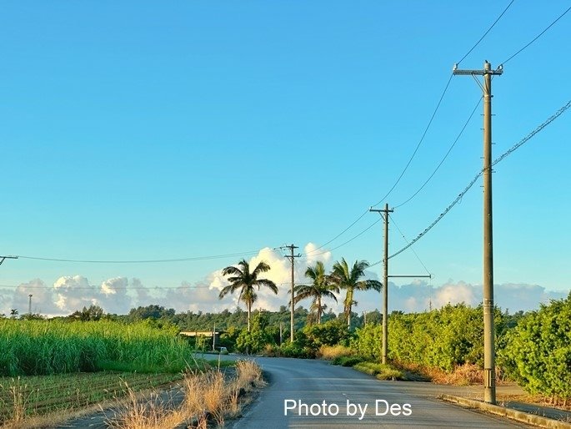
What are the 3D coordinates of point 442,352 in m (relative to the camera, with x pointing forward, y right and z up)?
(33.78, 7.30, -6.42)

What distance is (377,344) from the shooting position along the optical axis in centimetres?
4928

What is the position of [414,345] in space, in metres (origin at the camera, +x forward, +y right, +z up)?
(39.94, 7.11, -7.18)

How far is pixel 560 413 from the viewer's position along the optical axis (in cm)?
1798

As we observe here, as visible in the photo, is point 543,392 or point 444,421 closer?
point 444,421

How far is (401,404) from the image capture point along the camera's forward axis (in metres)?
19.8

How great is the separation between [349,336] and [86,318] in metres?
28.7

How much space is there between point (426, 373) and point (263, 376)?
9774 millimetres

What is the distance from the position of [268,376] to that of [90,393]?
13.8m

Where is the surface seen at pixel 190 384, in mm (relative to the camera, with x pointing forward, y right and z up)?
(17047, -2232, -3985)

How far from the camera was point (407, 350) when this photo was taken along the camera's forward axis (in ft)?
137

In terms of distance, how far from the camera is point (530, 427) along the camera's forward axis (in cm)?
1512

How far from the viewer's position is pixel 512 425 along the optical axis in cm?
1562

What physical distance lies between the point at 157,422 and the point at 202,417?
8.42 ft

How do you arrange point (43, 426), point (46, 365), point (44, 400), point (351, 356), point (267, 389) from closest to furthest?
point (43, 426) < point (44, 400) < point (267, 389) < point (46, 365) < point (351, 356)

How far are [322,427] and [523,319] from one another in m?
10.5

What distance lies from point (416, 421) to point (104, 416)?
21.8 ft

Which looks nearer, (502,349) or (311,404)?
(311,404)

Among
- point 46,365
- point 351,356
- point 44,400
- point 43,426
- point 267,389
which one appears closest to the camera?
point 43,426

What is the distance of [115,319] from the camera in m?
59.8

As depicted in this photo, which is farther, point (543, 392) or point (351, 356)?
point (351, 356)

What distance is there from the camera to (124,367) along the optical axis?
1252 inches

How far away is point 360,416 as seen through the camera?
53.8ft
